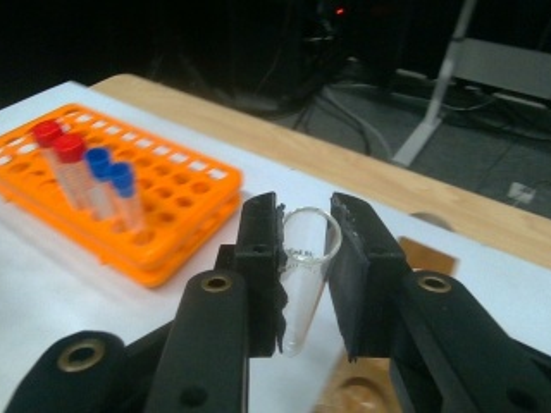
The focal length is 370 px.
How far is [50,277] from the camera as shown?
301mm

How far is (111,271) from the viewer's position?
30.8 cm

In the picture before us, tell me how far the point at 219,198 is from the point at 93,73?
1286 millimetres

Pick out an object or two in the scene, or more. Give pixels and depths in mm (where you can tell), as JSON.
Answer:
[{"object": "clear open-topped tube", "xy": [303, 279]}, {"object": "orange rack", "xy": [109, 202], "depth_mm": 260}]

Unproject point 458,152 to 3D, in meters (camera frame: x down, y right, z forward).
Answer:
(-0.221, 0.745, 1.534)

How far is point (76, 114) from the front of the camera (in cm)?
40.4

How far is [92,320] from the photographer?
0.27 m

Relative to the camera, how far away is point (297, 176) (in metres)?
0.41

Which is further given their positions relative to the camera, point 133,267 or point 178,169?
point 178,169

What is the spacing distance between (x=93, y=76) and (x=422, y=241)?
1.37 m

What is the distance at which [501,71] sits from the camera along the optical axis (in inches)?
54.96

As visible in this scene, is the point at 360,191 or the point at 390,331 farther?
the point at 360,191

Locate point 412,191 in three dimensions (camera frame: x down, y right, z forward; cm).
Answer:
(-1.6, 15.3, 42.1)

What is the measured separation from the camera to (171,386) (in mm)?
47

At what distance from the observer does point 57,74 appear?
1.19 meters

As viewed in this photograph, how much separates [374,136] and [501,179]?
1.680ft

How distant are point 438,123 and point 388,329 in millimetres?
1773

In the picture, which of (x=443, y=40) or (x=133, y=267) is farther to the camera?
(x=443, y=40)
